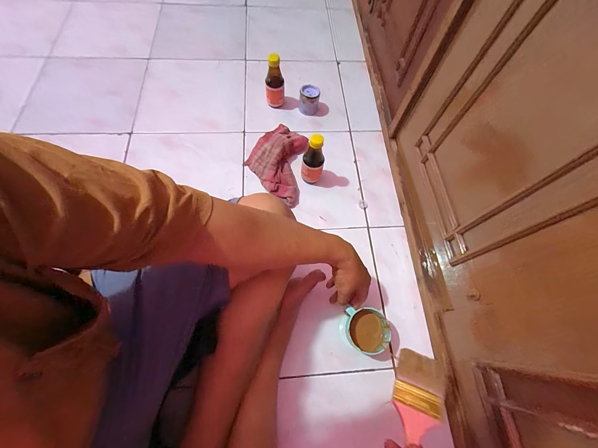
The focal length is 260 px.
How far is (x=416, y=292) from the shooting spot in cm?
58.5

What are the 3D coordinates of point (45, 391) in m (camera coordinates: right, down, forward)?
(-0.216, 0.143, 0.220)

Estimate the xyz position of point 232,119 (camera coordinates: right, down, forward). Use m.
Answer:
(-0.292, -0.461, 1.141)

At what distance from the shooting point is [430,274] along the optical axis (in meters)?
0.559

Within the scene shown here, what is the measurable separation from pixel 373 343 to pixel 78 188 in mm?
495

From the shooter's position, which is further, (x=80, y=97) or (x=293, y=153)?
(x=80, y=97)

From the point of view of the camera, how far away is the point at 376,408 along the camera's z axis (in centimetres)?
46.9

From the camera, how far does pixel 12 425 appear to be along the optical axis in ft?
0.658

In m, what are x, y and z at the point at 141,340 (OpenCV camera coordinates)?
(-0.226, 0.168, 0.371)

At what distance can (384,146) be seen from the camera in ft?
2.459

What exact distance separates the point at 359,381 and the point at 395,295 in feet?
0.668

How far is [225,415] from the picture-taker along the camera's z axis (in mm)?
396

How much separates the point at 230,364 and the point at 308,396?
0.177 meters

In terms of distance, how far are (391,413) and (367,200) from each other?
0.449 meters

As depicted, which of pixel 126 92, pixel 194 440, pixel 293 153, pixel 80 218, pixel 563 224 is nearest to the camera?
pixel 80 218

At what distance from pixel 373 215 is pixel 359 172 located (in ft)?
0.429

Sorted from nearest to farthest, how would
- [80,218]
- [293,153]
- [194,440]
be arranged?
[80,218] < [194,440] < [293,153]

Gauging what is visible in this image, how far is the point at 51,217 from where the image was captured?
190 mm

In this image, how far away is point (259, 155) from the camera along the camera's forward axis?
0.678 metres

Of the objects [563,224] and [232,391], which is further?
[563,224]

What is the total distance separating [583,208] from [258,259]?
557 mm

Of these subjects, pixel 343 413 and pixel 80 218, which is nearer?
pixel 80 218

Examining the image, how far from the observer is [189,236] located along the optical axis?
275mm
